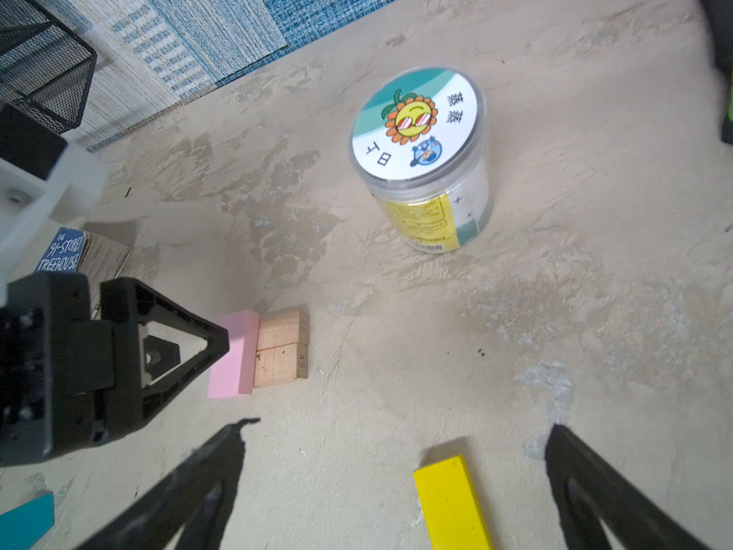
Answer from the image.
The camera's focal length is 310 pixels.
Q: To close the gap between the pink block at (230, 382) and the yellow block at (447, 493) by moving only the pink block at (230, 382), which way should the arm slide it in the image, left or right?
A: Right.
Q: If a robot mixed up left and right and fetched what it thought was the right one of the yellow block at (447, 493) and the pink block at (230, 382) in this image, which would it bring, the yellow block at (447, 493) or the pink block at (230, 382)?
A: The pink block.
